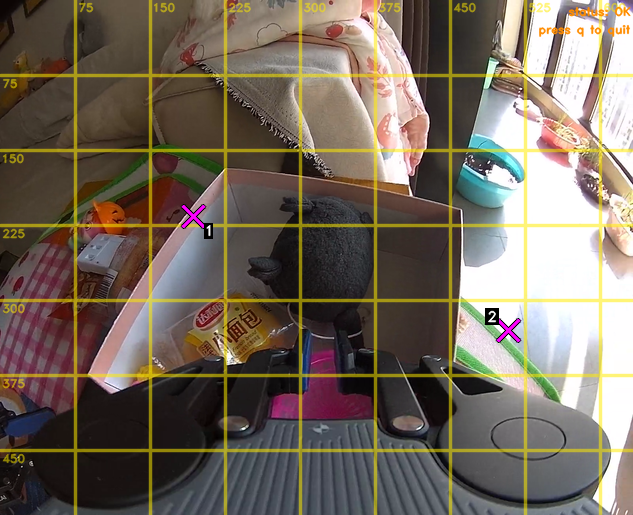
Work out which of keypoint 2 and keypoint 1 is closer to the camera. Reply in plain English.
Should be keypoint 1.

